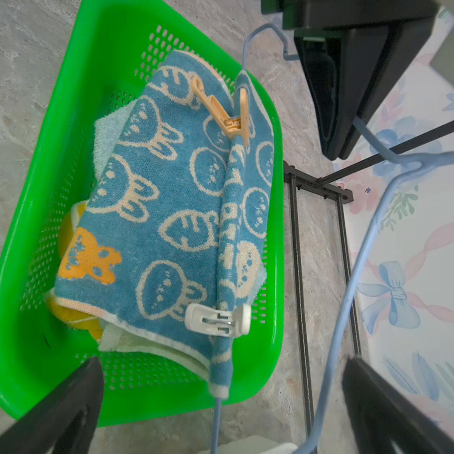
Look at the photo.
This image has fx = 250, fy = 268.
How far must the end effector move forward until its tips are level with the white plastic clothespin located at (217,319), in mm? approx. 51 millimetres
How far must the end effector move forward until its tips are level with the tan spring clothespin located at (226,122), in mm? approx. 172 millimetres
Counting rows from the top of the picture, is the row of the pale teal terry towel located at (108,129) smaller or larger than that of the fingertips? smaller
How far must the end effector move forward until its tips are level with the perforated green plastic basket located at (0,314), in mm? approx. 49 millimetres
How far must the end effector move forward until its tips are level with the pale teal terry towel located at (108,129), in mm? approx. 196 millimetres
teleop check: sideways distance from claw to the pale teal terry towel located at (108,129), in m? left: 0.119 metres
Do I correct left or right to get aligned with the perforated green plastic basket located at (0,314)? left
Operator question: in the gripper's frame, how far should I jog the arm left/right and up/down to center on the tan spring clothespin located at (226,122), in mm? left: 5 millimetres / up: 66 millimetres
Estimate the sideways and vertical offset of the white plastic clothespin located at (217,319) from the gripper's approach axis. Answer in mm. left: 8 millimetres / down: 26 millimetres
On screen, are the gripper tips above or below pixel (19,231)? below
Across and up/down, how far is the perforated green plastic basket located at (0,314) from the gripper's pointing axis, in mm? left: 136 millimetres / down: 22 millimetres
